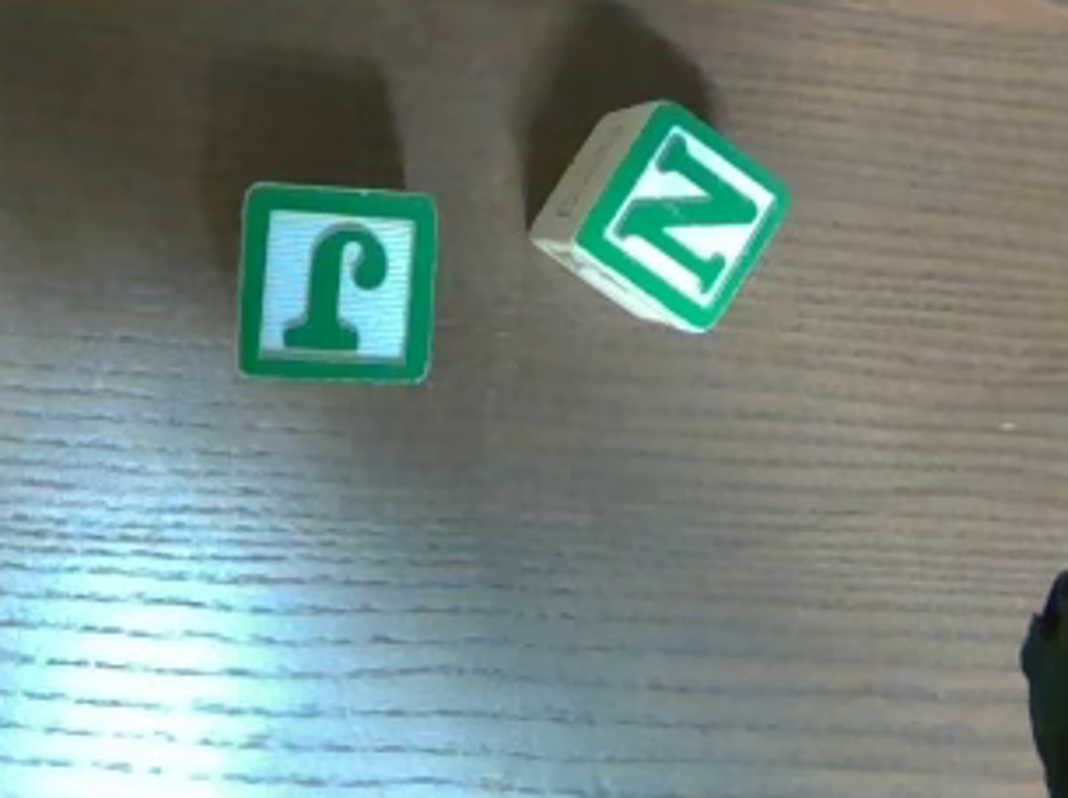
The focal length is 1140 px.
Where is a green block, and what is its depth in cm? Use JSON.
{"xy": [341, 246], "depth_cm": 17.8}
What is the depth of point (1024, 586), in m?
0.24
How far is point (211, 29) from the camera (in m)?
0.20
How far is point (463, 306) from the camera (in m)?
0.21
